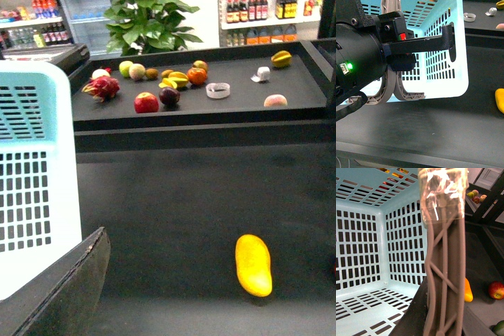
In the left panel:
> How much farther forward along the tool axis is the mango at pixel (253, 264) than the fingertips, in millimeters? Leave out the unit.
270
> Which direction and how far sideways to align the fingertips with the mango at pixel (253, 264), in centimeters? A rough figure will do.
right by 10
